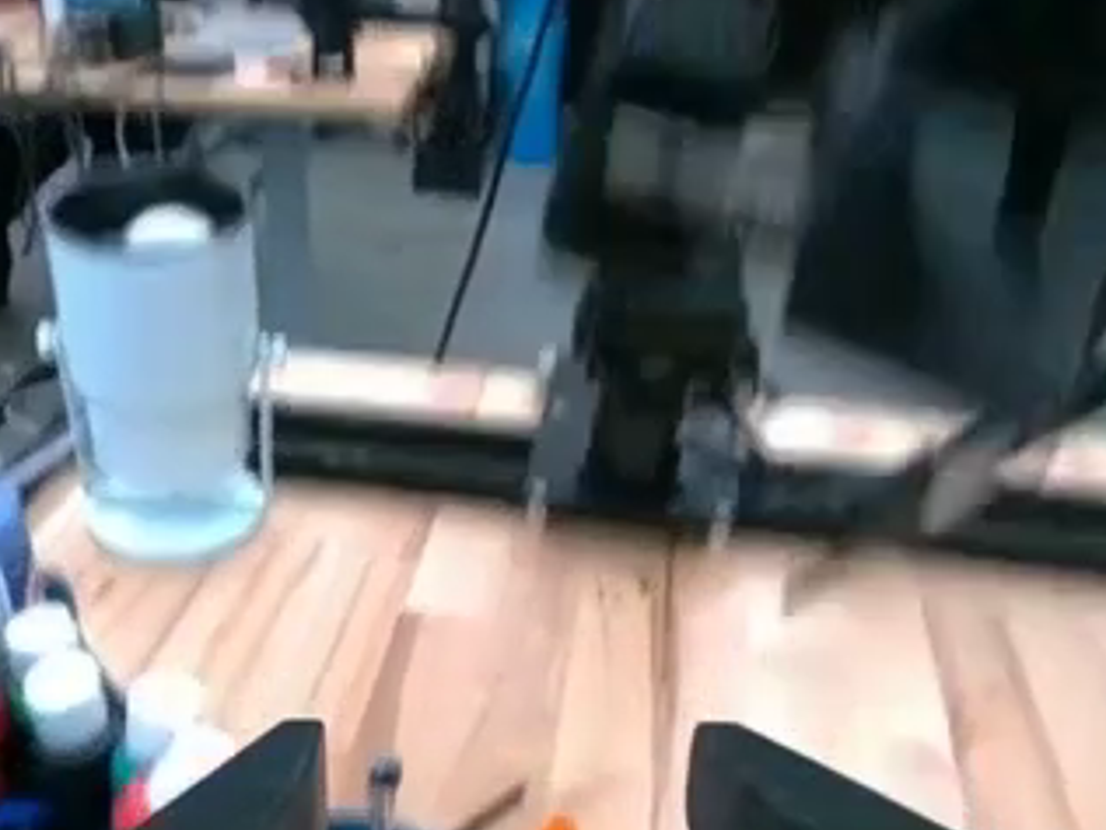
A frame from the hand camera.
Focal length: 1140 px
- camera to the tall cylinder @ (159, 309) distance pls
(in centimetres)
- 55.9 cm
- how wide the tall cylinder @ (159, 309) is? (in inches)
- 4.1 in
